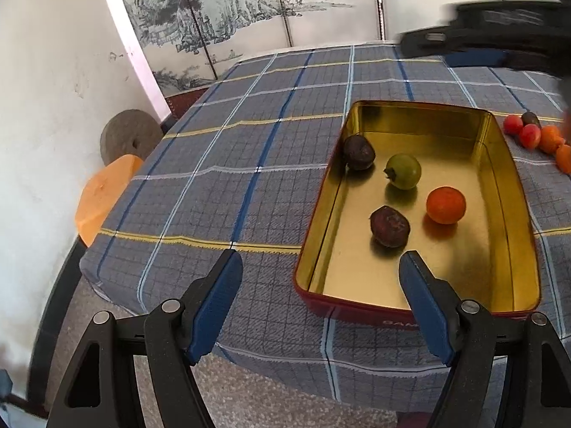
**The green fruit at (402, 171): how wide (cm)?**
Roughly 3.6 cm.

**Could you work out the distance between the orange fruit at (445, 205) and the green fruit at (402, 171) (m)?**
Roughly 0.055 m.

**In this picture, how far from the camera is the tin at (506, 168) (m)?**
Roughly 0.214 m.

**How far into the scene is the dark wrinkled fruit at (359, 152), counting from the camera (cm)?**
Roughly 27.3 cm.

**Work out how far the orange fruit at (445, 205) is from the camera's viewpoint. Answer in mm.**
Roughly 206 mm.

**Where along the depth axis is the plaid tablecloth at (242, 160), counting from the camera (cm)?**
Roughly 34.1 cm.

